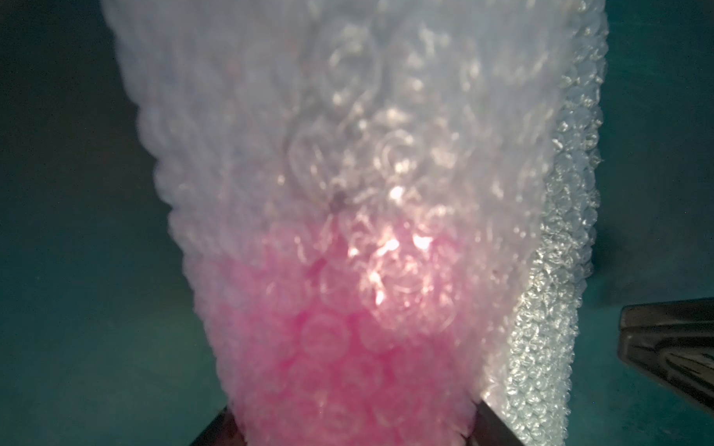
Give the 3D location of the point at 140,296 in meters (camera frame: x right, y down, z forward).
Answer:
(-0.105, 0.034, 0.126)

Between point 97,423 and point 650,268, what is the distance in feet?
1.040

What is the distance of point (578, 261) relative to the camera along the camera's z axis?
0.141m

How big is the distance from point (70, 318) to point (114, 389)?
41 millimetres

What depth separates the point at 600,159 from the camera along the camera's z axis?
12.8 cm

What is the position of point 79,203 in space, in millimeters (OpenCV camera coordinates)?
(-122, -8, 115)

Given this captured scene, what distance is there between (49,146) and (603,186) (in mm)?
253

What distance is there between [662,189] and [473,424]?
15.8cm

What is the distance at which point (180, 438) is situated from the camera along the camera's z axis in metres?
0.143

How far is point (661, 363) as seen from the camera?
12.1 centimetres

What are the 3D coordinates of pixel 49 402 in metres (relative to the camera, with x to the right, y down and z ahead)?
(-0.159, 0.087, 0.132)

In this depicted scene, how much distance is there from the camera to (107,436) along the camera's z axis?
138 mm

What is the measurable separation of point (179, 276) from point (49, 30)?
0.334 feet

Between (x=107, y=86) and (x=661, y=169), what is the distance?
26.0 cm

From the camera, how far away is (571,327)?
0.153 metres

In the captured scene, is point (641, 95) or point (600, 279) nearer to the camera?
point (641, 95)

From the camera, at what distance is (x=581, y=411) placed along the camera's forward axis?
17.1cm

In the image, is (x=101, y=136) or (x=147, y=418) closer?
(x=101, y=136)

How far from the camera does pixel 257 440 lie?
2.63 inches

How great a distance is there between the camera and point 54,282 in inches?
4.74
